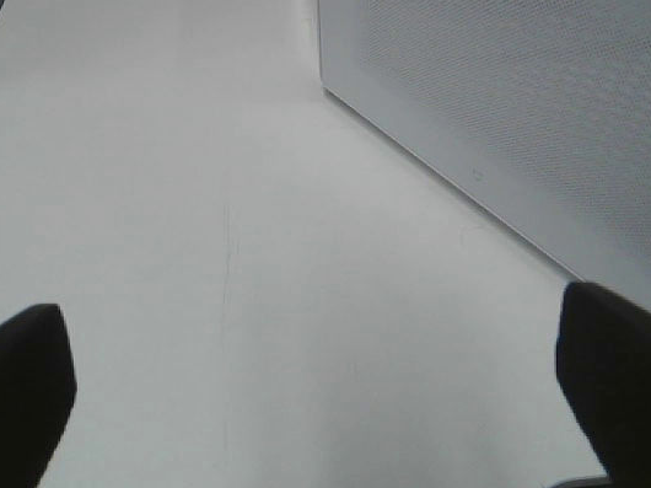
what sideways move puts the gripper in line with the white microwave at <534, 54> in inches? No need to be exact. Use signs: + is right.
5
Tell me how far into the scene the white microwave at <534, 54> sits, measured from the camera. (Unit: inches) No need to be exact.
13
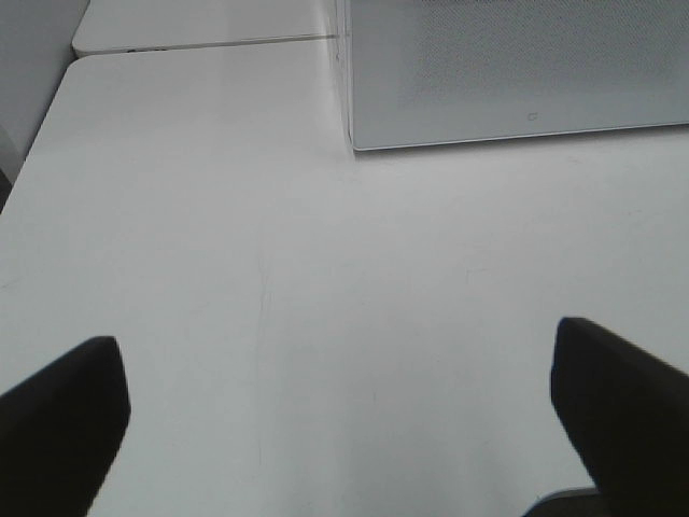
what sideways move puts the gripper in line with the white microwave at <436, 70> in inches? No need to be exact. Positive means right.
4
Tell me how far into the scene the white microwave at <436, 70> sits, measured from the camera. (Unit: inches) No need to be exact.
19
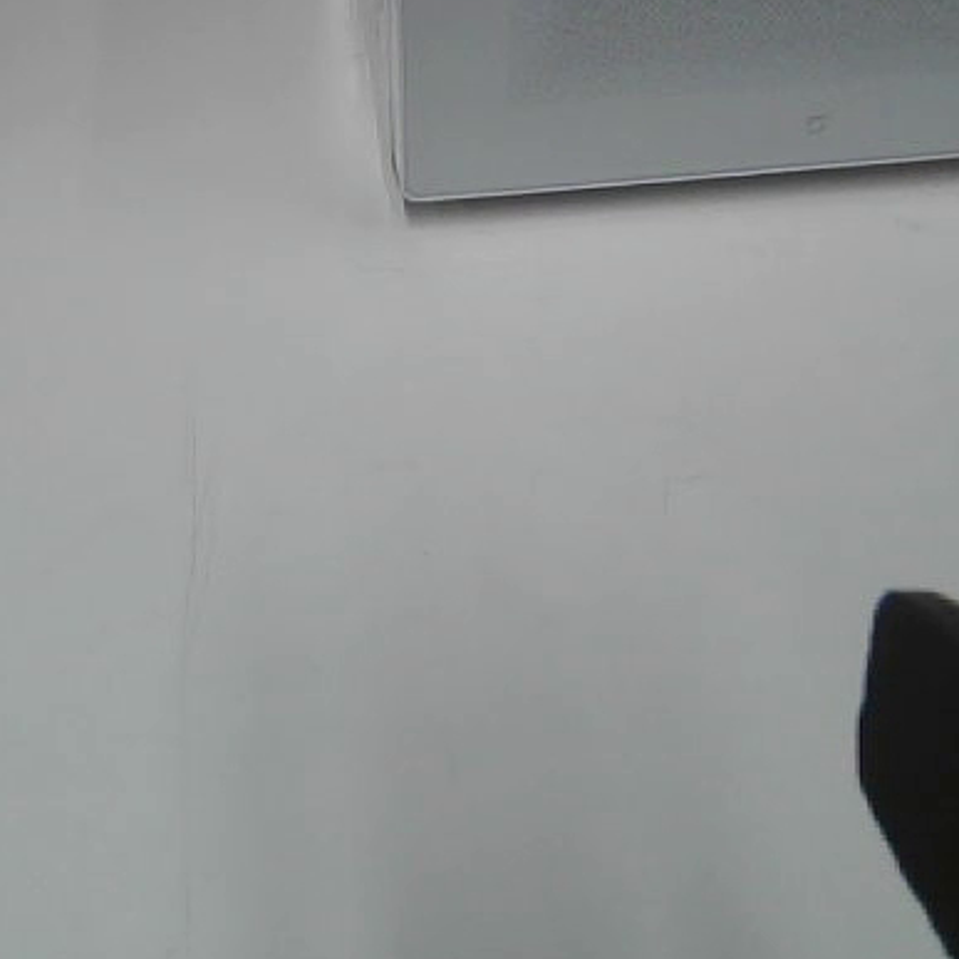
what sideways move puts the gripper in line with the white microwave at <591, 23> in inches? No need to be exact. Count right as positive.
3
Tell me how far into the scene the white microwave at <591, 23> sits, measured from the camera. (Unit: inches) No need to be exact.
18
